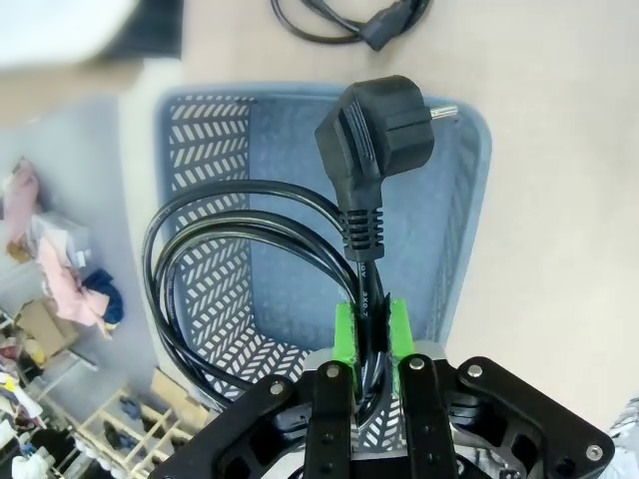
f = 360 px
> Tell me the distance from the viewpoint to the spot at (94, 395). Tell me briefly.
The depth of the spot at (94, 395) is 314.1 cm.
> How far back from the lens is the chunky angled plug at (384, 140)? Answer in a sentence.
The distance between the camera and the chunky angled plug at (384, 140) comes out to 11.7 cm.
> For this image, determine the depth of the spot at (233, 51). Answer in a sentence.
Measured from the camera, the spot at (233, 51) is 32.1 cm away.
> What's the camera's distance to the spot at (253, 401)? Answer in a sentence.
Looking through the camera, the spot at (253, 401) is about 9.6 cm away.
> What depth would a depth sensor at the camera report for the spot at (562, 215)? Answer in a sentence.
From where the picture was taken, the spot at (562, 215) is about 27.6 cm away.
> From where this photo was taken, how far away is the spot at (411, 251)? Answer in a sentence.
From the lens, the spot at (411, 251) is about 33.7 cm away.
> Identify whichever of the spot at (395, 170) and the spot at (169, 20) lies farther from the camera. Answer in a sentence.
Seen from the camera, of the spot at (395, 170) and the spot at (169, 20) the further one is the spot at (169, 20).
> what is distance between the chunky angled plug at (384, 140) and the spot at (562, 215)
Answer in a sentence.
The real-world distance between the chunky angled plug at (384, 140) and the spot at (562, 215) is approximately 25.4 cm.
